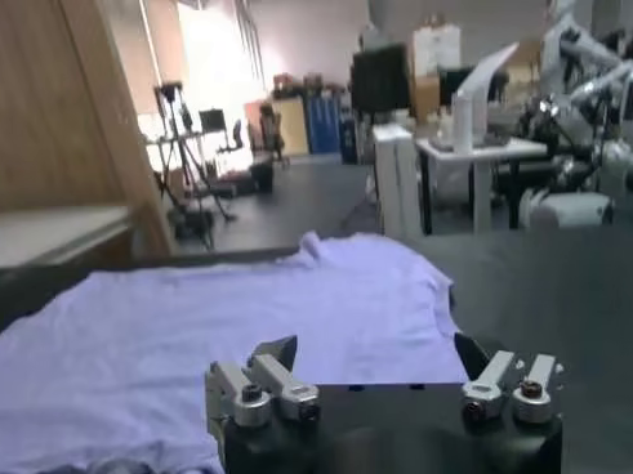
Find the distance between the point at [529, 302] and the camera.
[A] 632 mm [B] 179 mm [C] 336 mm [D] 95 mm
[C] 336 mm
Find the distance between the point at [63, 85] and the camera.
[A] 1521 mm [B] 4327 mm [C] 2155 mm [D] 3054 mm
[A] 1521 mm
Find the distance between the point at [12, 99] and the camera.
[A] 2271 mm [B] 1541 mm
[B] 1541 mm
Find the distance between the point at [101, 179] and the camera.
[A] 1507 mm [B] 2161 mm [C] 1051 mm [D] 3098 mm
[A] 1507 mm
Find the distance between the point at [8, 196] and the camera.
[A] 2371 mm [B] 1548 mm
[B] 1548 mm
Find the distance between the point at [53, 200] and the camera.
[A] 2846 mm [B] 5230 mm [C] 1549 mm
[C] 1549 mm
